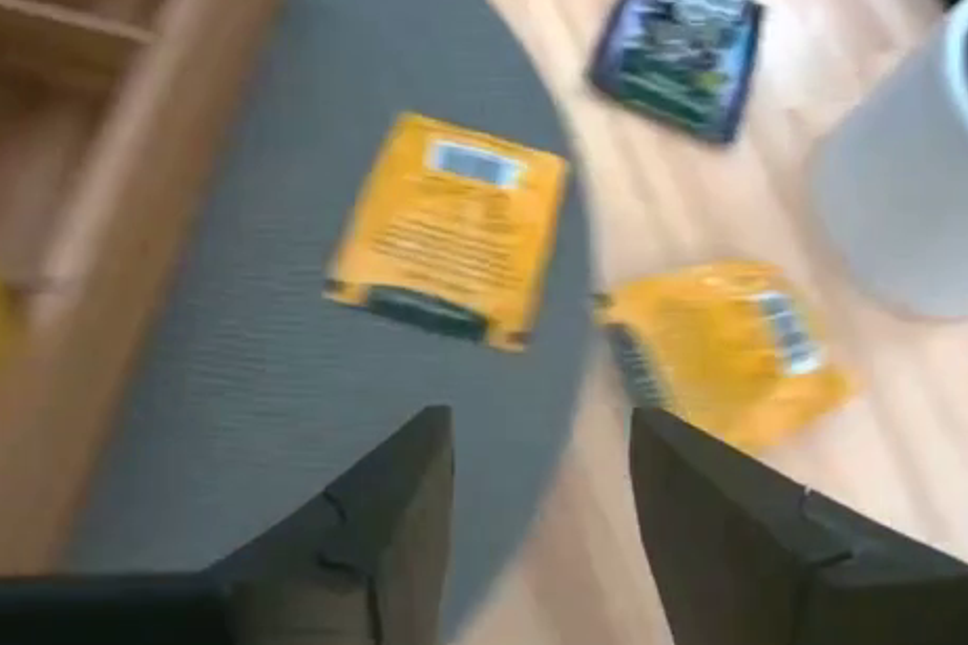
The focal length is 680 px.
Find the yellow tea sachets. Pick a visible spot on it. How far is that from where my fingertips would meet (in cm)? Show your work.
Where the fingertips would meet: pixel (549, 435), depth ≈ 10.9 cm
Yellow tea sachets: pixel (452, 230), depth ≈ 22.7 cm
Forward = object depth - fingertip depth = 22.7 - 10.9 = 11.8 cm
Right of the fingertips ≈ -2.1 cm
Down from the fingertips ≈ -4.8 cm
Total distance = sqrt(forward^2 + right^2 + down^2) = sqrt(11.8^2 + (-2.1)^2 + (-4.8)^2) = 12.9 cm
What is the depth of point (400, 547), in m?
0.06
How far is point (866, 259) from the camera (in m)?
0.25
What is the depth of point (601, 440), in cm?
22.0
